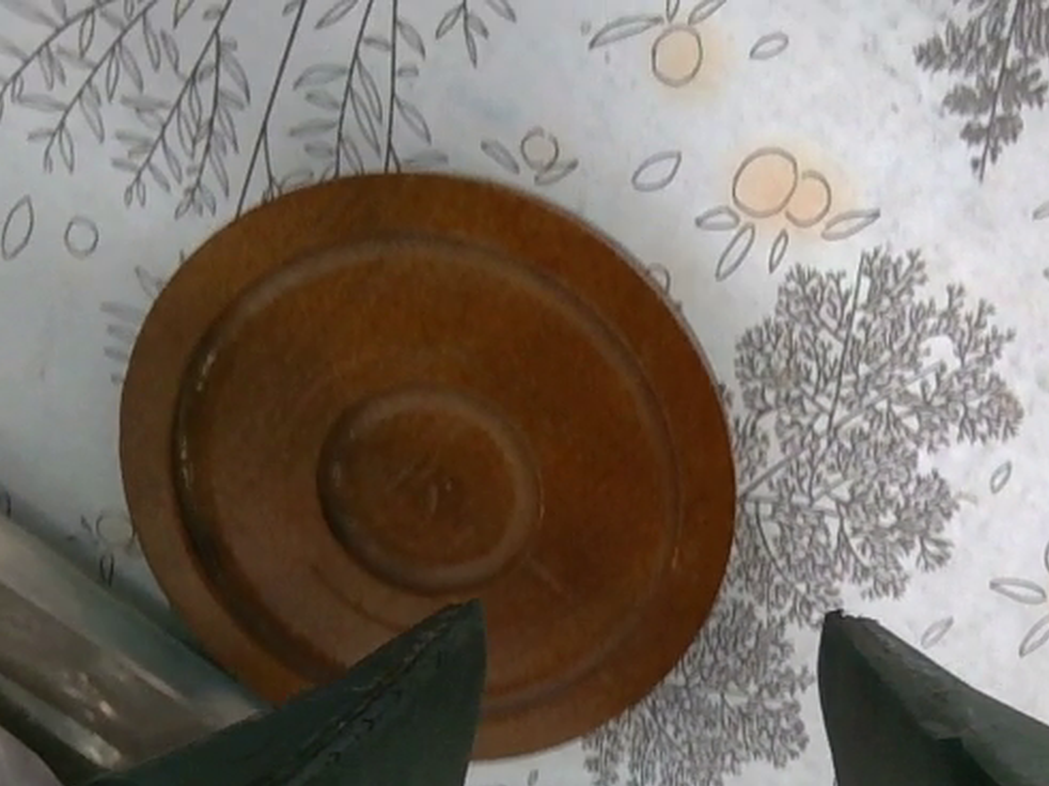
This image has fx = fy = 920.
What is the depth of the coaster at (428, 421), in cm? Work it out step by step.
Actual size ≈ 11.0 cm
Edges: (129, 372), (730, 539)
Size in the image = √((730 − 129)² + (539 − 372)²) = 624 px
Depth = focal length × actual size ÷ size in the image = 920 × 11.0 ÷ 624 = 16.2 cm
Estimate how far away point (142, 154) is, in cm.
15.4
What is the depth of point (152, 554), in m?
0.172
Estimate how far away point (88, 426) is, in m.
0.171
